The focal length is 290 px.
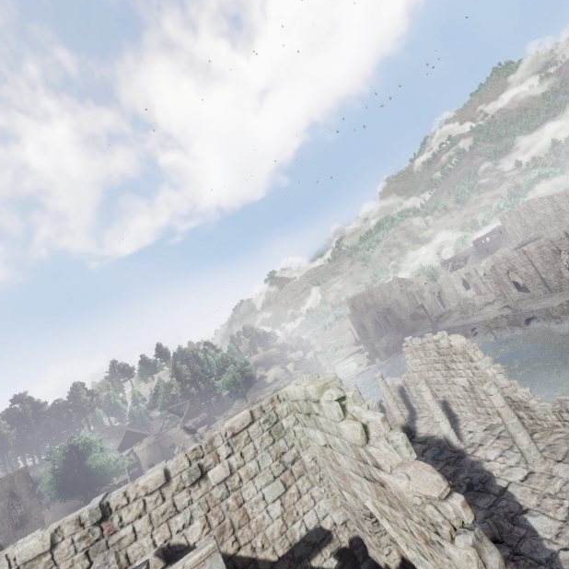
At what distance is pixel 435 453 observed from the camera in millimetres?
14485

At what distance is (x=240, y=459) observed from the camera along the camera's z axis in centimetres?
847

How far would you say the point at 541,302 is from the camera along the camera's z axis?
115ft

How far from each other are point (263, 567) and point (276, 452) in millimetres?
2677

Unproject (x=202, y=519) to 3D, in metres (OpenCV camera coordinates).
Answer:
(-2.16, 6.21, 7.76)

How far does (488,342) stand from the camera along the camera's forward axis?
36.8 metres

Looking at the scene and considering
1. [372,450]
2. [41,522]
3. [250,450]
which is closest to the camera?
[372,450]

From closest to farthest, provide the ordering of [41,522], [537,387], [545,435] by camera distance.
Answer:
1. [545,435]
2. [537,387]
3. [41,522]

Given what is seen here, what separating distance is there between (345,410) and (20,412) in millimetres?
87256

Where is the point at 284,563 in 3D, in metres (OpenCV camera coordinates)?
(0.02, 7.54, 7.94)

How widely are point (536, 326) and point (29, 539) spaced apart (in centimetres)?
4367

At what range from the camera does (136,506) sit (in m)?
7.45

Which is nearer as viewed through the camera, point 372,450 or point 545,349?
point 372,450

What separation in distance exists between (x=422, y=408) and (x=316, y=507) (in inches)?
525

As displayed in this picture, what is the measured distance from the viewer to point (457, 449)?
13.8 m

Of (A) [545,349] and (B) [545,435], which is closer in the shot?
(B) [545,435]

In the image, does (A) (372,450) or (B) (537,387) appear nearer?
(A) (372,450)

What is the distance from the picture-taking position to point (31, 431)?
65116 mm

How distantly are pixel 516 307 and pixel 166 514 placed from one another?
4230 centimetres

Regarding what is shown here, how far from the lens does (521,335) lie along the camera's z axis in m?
33.2

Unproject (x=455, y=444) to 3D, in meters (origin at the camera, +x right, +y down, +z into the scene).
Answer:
(8.10, 7.60, 13.86)

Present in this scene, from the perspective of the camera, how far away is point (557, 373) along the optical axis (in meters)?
23.0

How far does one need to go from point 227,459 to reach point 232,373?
59937mm
